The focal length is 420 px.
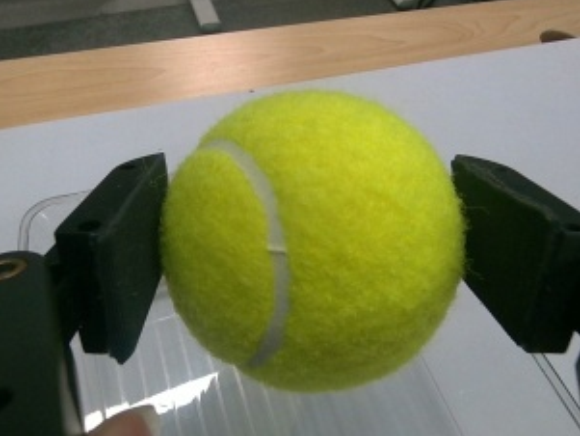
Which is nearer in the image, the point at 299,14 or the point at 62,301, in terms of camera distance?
the point at 62,301

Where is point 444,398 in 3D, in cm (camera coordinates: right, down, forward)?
(7.4, 8.7, 20.2)

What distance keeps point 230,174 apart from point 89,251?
0.099 feet

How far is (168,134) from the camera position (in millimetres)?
280

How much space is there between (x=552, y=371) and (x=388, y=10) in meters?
1.727

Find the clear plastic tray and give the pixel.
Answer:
[259,415]

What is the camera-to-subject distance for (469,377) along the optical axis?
209 mm

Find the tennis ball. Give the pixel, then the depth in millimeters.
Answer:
(316, 242), 79 millimeters

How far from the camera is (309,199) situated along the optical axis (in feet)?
0.262

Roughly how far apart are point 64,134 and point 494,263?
27.3 centimetres

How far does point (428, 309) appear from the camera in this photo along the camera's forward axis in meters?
0.087

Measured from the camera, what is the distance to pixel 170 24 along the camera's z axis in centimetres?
144.6

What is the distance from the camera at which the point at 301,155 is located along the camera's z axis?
8.2cm

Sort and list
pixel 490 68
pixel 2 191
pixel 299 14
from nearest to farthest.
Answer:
pixel 2 191 < pixel 490 68 < pixel 299 14

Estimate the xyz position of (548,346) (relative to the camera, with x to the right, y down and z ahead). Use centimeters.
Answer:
(5.1, 2.6, 8.4)

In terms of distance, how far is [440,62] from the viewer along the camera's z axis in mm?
356

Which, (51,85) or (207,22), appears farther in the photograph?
(207,22)

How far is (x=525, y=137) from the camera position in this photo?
1.042ft

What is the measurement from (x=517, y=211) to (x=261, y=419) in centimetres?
15.2
